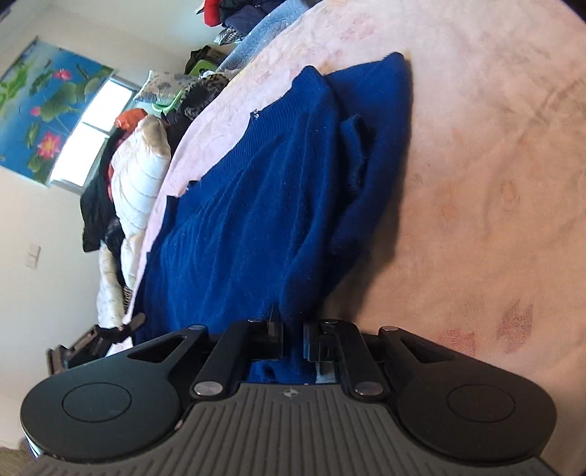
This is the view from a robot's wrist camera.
Operator: What's the camera depth reading for the surface at 477,61?
Robot: 10.3 cm, roughly.
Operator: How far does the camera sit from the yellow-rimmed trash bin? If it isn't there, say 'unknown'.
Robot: unknown
Operator: How far from the camera would you say the white padded jacket is? If it isn't there, say 'unknown'.
Robot: About 61.6 cm.
